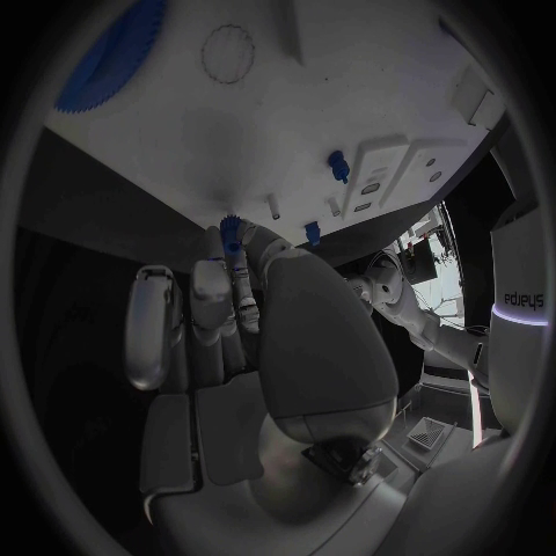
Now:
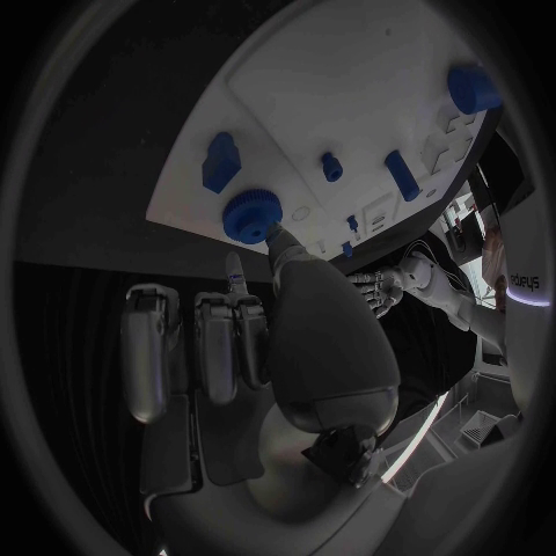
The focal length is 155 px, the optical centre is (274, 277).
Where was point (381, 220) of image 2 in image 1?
[371, 193]
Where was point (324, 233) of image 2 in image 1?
[283, 176]
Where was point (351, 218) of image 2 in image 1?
[338, 156]
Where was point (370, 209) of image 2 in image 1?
[372, 148]
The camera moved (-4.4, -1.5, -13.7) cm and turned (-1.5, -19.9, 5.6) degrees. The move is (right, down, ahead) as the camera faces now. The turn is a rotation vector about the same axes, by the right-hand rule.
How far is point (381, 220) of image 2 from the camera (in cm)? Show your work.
Match in image 1: (371, 193)
Lens distortion: too large to triangulate
Depth ≈ 24.1 cm
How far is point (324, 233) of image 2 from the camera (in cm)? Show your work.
Match in image 1: (283, 176)
Lens distortion: too large to triangulate
Depth ≈ 24.6 cm
